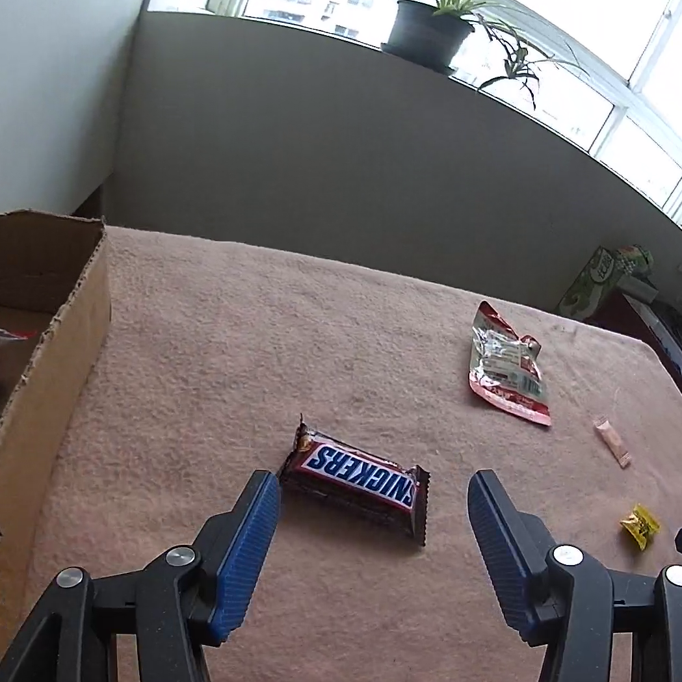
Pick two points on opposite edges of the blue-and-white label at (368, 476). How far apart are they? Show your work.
True size ≈ 5.2 cm
Edges: (310, 454), (414, 494)
Size in the image = √((414 − 310)² + (494 − 454)²) = 111 px
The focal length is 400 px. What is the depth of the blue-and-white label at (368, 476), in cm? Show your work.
Distance from the camera = focal length × true size ÷ size in the image = 400 × 5.2 ÷ 111 = 18.7 cm
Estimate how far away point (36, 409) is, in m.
0.105
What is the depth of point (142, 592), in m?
0.061
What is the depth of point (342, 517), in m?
0.178
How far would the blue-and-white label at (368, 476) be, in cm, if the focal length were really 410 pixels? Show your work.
Distance from the camera = focal length × true size ÷ size in the image = 410 × 5.2 ÷ 111 = 19.2 cm
